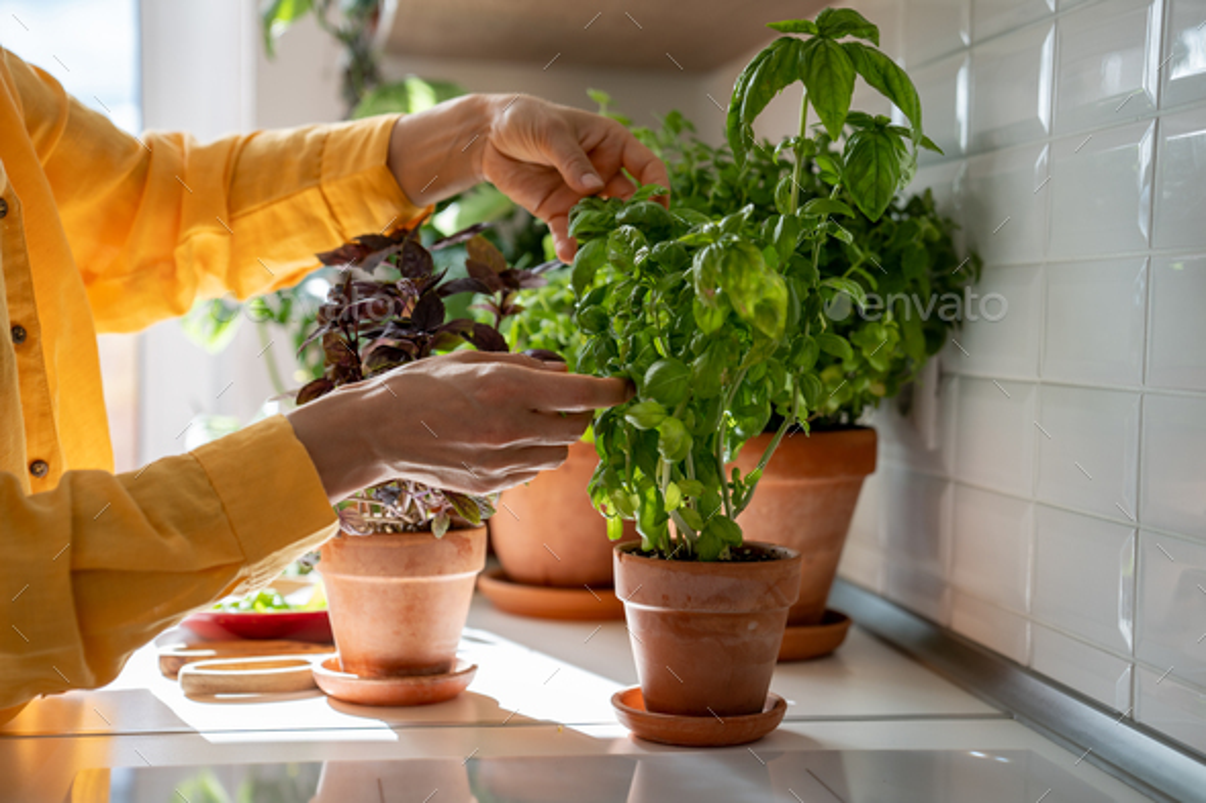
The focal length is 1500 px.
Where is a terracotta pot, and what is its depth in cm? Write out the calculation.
Location: (808, 503)
Endpoints: (796, 624), (818, 432)
Apparent size = √((818 − 796)² + (624 − 432)²) = 193 px
Actual size ≈ 13.9 cm
Distance = focal length × actual size / apparent size = 1500 × 13.9 / 193 = 108.0 cm
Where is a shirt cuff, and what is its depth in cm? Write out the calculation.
Location: (268, 495)
Endpoints: (246, 428), (291, 560)
Apparent size = √((291 − 246)² + (560 − 428)²) = 139 px
Actual size ≈ 7.4 cm
Distance = focal length × actual size / apparent size = 1500 × 7.4 / 139 = 79.9 cm
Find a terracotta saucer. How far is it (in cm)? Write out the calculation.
Location: (696, 724)
Endpoints: (616, 714), (777, 726)
Apparent size = √((777 − 616)² + (726 − 714)²) = 161 px
Actual size ≈ 9.5 cm
Distance = focal length × actual size / apparent size = 1500 × 9.5 / 161 = 88.5 cm
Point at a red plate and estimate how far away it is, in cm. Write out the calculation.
Location: (262, 626)
Endpoints: (184, 624), (330, 628)
Apparent size = √((330 − 184)² + (628 − 624)²) = 146 px
Actual size ≈ 10.6 cm
Distance = focal length × actual size / apparent size = 1500 × 10.6 / 146 = 108.9 cm
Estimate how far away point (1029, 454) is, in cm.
98.3
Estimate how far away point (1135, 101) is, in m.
0.878
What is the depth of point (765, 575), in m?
0.870
